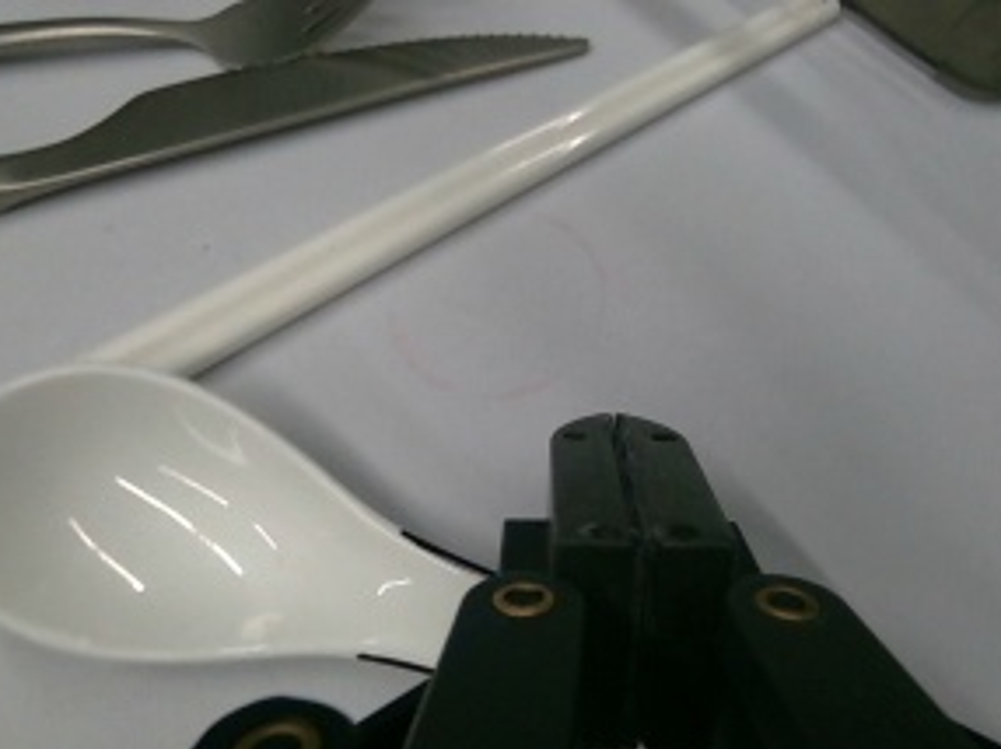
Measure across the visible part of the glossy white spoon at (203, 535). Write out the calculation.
Real size ≈ 3.7 cm
Opposite edges: (187, 662), (220, 402)
Apparent size = √((220 − 187)² + (662 − 402)²) = 262 px
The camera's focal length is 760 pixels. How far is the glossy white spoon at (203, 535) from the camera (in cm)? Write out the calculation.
Distance = focal length × real size / apparent size = 760 × 3.7 / 262 = 10.7 cm
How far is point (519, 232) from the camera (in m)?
0.142
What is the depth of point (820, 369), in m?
0.126
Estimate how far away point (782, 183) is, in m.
0.142
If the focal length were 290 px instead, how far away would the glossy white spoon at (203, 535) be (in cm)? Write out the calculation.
Distance = focal length × real size / apparent size = 290 × 3.7 / 262 = 4.1 cm
